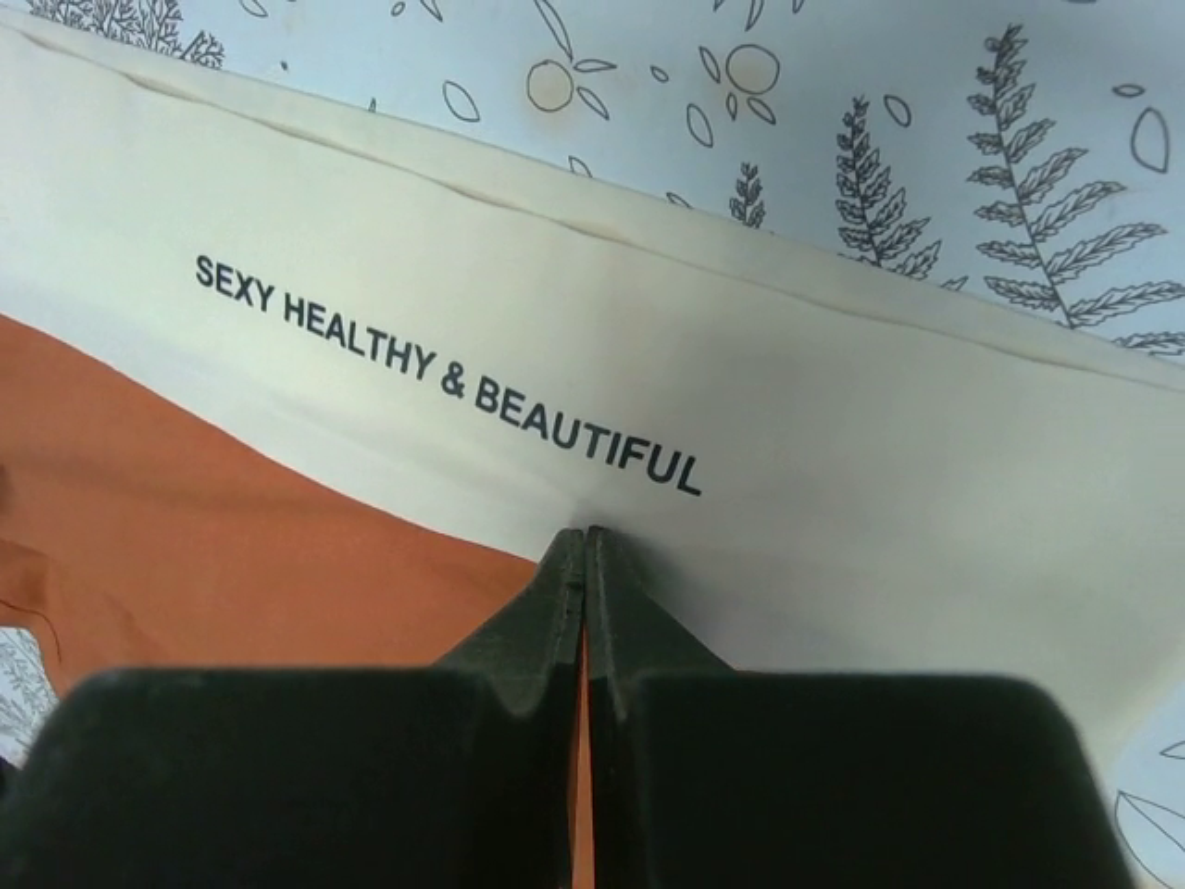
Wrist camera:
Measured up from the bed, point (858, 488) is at 0.0 centimeters.
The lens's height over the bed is 12.3 centimeters.
